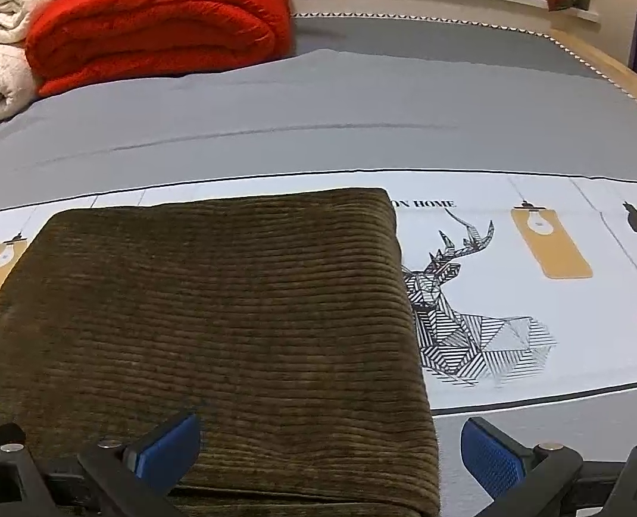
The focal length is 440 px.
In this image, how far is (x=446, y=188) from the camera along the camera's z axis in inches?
19.13

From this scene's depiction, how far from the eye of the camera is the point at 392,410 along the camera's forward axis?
240 millimetres

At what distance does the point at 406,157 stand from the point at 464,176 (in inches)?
3.05

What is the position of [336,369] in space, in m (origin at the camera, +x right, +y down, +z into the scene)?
(0.011, 0.066, 0.260)

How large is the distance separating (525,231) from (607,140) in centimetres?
37.7

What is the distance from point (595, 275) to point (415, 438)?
10.88 inches

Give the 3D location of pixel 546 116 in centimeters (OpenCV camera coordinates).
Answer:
(38.7, -25.8, 67.0)

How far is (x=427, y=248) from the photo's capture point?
16.04 inches

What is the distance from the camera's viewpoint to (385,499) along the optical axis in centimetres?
18.8

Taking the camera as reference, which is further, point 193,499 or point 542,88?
point 542,88

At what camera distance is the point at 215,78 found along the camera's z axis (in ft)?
2.60

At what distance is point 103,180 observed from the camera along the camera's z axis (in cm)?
53.9

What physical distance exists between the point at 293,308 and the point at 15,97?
3.001 ft

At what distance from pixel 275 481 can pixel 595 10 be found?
1.64 meters

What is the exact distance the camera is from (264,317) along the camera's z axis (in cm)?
28.8

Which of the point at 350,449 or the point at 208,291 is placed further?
the point at 208,291

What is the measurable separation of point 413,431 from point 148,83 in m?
0.83

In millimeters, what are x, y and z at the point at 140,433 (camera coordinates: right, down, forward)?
(-100, 94, 217)

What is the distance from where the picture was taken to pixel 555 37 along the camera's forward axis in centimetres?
117.5

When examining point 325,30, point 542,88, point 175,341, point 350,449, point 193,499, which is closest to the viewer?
point 193,499

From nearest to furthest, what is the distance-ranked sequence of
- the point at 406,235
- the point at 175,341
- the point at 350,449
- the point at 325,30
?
the point at 350,449
the point at 175,341
the point at 406,235
the point at 325,30

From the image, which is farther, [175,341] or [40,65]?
[40,65]

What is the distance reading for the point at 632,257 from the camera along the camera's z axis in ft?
1.30
